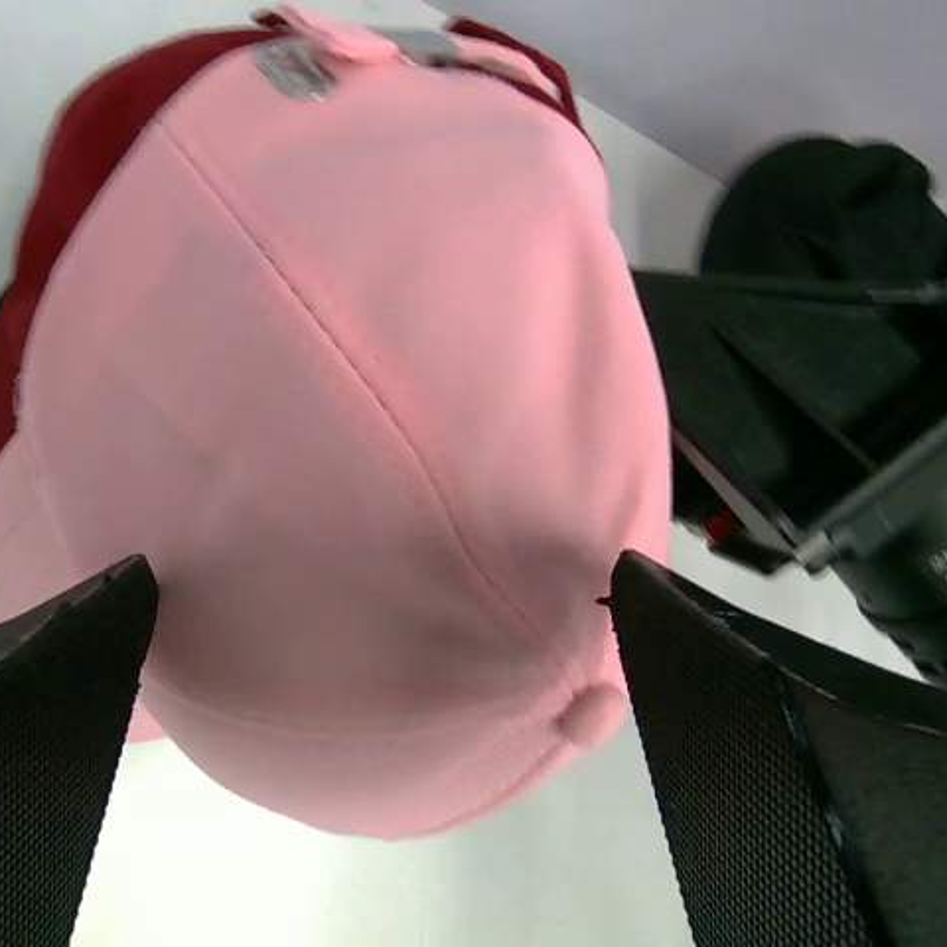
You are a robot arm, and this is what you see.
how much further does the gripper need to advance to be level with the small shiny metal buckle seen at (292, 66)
85 millimeters
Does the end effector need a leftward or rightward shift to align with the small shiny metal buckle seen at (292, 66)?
left
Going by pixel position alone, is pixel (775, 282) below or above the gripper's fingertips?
above
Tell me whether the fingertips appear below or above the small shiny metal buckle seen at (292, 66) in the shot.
below
